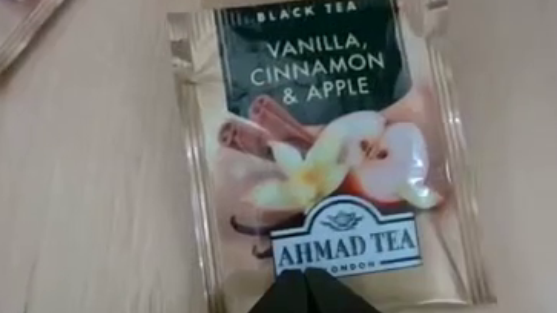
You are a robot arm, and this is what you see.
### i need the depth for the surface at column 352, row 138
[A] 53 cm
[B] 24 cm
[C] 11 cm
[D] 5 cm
C

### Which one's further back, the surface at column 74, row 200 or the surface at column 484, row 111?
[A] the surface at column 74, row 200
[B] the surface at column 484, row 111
B

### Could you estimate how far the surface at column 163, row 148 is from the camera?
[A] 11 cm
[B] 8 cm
A

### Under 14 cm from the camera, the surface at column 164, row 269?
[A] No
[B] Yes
B

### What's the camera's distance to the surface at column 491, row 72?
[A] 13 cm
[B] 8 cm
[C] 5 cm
A

